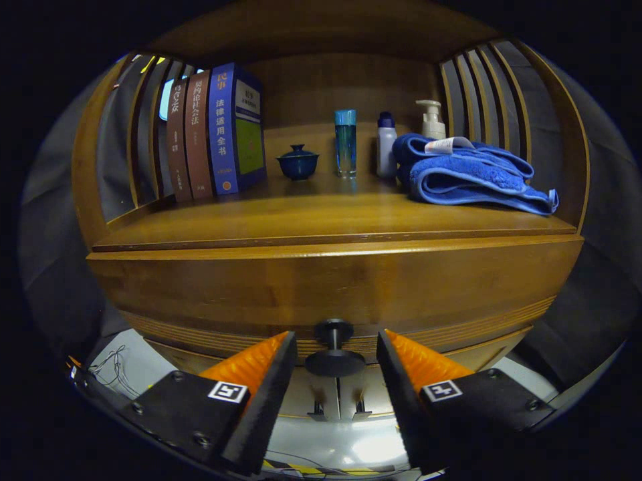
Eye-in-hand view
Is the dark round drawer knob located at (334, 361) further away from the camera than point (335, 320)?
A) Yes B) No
B
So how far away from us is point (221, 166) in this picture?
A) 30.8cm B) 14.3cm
A
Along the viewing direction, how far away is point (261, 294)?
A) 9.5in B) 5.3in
B
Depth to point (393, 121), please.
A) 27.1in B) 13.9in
B
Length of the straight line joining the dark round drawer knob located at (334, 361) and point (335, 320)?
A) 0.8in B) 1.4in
B
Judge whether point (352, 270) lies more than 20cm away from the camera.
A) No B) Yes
A
